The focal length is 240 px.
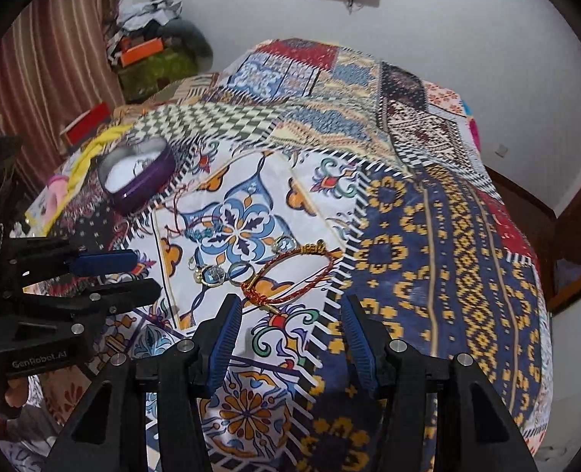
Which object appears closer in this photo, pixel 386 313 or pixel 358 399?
pixel 358 399

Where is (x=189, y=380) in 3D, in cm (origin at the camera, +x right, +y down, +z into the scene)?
(-3.3, 4.6, 6.1)

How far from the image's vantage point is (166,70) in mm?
1113

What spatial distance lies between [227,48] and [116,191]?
1646 mm

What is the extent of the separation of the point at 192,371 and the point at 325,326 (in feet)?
0.28

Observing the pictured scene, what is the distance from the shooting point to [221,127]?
26.2cm

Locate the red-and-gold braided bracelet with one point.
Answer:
[296, 272]

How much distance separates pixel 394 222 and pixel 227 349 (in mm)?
162

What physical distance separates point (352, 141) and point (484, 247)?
0.20 metres

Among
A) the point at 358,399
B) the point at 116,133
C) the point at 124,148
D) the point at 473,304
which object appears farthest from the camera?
the point at 116,133

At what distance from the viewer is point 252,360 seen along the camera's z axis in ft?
0.44

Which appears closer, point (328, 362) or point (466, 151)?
point (328, 362)

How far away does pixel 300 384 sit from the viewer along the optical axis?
0.359 ft

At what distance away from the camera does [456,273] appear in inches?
5.37

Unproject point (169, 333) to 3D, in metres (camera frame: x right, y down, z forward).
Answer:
(-0.088, 0.071, 0.145)

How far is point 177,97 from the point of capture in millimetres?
844

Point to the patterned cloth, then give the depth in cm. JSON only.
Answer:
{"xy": [429, 257], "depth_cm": 14.7}

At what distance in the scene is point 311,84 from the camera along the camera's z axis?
1.706 ft

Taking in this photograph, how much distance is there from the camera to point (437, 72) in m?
0.92
